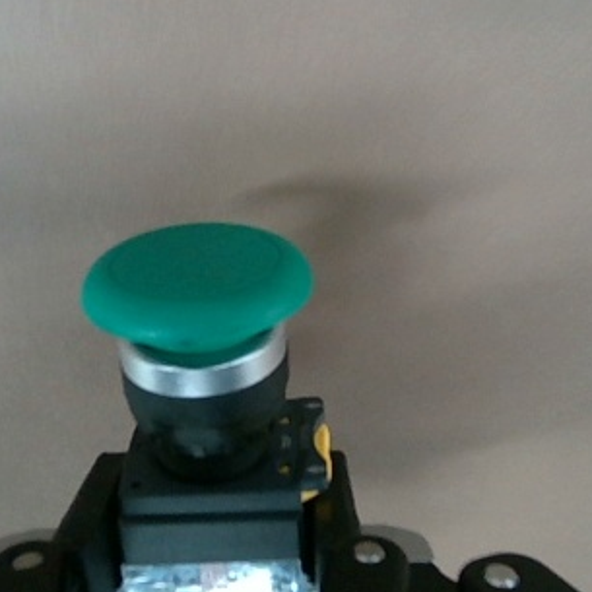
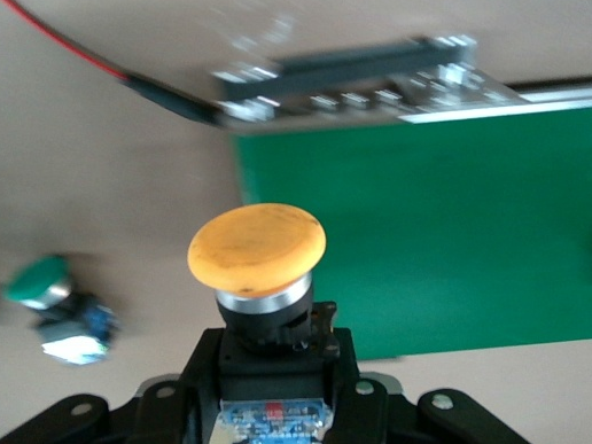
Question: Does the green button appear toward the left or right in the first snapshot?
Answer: Left.

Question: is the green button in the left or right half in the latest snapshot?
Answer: Left.

